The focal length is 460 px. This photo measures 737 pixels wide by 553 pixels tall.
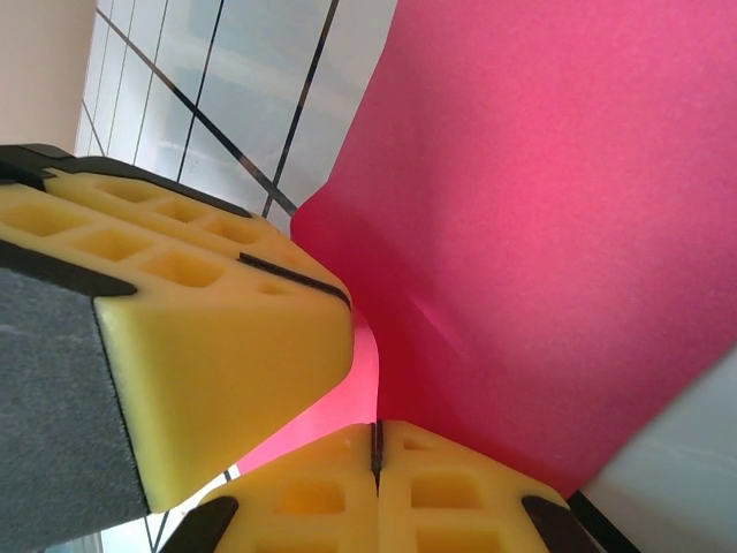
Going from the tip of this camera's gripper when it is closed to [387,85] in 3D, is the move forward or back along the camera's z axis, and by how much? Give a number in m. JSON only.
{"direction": "forward", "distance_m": 0.019}

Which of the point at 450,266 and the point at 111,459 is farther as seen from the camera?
the point at 450,266

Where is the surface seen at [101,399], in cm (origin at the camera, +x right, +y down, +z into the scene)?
(-3.6, 1.6, 6.1)

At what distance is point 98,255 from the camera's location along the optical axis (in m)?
0.071

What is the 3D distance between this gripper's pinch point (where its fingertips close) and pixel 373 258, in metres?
0.044

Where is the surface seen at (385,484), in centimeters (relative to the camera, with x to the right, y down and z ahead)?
(0.2, 2.9, 6.6)

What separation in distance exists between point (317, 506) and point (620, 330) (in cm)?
5.4

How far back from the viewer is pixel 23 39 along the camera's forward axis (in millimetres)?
503

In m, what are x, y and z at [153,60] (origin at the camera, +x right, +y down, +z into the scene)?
(-0.138, -0.142, 0.290)

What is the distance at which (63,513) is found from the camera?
0.068 m

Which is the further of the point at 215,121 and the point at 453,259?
the point at 215,121

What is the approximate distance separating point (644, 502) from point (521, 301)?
35mm

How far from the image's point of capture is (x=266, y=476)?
0.069m

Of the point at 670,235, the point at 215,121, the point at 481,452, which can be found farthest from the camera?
the point at 215,121

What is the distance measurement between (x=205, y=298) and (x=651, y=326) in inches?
2.51

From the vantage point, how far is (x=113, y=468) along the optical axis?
6.5 cm

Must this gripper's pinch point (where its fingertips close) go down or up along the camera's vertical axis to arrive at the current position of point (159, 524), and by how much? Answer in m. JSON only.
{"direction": "down", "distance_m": 0.088}

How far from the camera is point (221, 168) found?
192 mm

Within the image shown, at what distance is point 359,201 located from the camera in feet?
0.384

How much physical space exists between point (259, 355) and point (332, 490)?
2.4 centimetres

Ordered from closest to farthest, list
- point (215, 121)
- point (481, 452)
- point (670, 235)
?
point (670, 235) < point (481, 452) < point (215, 121)

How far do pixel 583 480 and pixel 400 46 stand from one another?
0.100 metres

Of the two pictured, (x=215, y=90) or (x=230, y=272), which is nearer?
(x=230, y=272)

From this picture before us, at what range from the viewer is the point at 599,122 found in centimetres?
7.2

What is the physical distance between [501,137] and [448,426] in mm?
57

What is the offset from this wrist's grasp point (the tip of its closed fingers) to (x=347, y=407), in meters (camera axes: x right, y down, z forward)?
(-0.007, -0.003, 0.022)

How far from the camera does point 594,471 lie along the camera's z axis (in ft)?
0.228
